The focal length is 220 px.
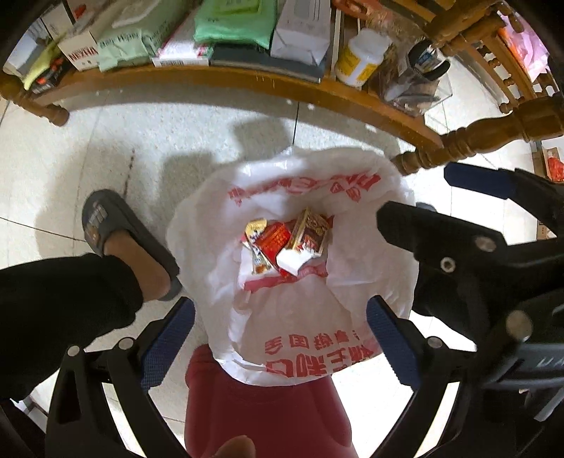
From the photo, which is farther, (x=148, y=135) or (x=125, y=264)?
(x=148, y=135)

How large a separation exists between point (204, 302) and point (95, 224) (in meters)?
0.291

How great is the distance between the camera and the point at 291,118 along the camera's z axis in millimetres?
403

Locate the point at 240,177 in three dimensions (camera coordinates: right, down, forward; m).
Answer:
(-0.034, -0.051, 0.179)

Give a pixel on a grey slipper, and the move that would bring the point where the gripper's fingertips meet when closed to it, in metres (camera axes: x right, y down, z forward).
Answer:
(105,221), offset (-0.304, -0.061, 0.154)

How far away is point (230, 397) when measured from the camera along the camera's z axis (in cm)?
25.6

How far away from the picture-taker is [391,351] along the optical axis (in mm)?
75

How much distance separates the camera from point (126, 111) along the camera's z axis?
1.119 ft

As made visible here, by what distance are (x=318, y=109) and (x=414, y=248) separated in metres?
0.449

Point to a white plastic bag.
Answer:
(292,317)

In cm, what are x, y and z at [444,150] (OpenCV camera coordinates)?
(28.5, -15.0, 27.3)

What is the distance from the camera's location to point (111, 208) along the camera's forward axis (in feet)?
1.000

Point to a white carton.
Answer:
(302,31)

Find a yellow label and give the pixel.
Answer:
[363,58]

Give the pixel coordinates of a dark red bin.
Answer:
(261, 412)

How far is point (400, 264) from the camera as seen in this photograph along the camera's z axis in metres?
0.218

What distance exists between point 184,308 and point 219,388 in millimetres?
281

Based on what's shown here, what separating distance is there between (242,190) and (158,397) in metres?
0.605

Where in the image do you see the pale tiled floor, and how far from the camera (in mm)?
(140, 148), 358 mm

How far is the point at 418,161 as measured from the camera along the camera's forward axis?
34.7 cm

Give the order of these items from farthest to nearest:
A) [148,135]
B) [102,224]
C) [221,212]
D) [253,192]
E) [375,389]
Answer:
[375,389] → [148,135] → [102,224] → [253,192] → [221,212]

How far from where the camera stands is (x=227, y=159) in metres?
0.390

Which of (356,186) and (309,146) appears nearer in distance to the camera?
(356,186)
